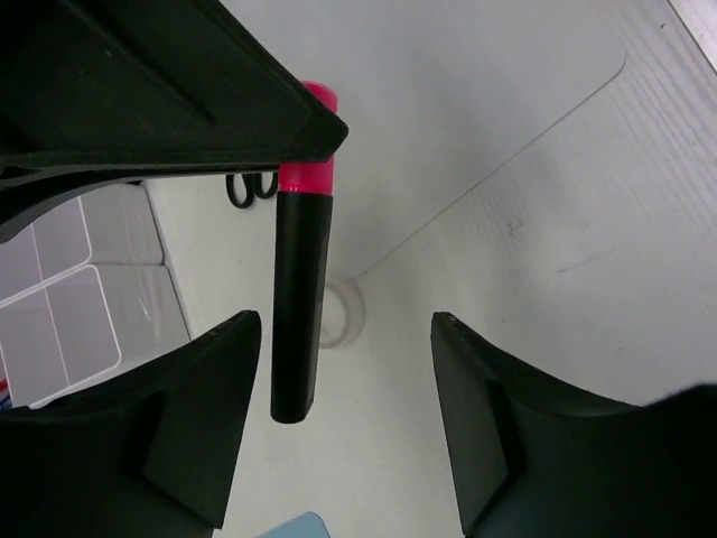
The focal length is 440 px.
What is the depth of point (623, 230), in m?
0.227
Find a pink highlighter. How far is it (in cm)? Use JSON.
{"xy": [305, 198], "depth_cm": 12.5}
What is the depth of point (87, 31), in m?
0.101
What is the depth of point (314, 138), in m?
0.118
